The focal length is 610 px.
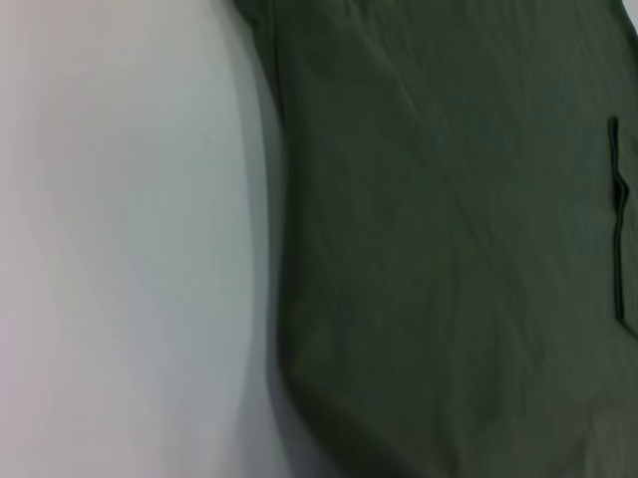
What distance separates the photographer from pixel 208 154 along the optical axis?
0.629ft

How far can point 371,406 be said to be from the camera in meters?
0.206

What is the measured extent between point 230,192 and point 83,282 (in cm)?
5.8

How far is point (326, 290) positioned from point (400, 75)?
12.0 centimetres

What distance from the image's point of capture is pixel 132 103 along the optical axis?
0.177m

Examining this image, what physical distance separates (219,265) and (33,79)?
71 mm

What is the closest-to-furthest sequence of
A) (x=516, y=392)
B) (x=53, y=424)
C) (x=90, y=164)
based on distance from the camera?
1. (x=53, y=424)
2. (x=90, y=164)
3. (x=516, y=392)

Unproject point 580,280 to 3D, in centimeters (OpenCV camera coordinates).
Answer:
(15.7, 2.2, 35.8)

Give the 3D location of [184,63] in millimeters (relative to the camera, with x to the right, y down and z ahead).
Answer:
(-41, -57, 195)

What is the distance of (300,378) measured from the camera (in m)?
0.190

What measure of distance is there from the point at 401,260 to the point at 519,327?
9.0 centimetres

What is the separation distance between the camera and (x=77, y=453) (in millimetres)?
141

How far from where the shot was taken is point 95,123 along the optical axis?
6.57 inches

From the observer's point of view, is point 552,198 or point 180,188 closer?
point 180,188

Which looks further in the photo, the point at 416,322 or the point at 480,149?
the point at 480,149

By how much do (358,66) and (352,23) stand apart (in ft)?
0.060

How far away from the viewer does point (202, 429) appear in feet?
0.541

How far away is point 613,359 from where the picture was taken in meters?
0.362

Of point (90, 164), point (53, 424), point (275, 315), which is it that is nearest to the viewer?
point (53, 424)

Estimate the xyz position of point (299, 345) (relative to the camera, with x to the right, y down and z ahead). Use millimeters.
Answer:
(-4, 33, 193)

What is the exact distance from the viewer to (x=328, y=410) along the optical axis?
0.633 ft

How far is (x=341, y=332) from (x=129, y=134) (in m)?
0.092
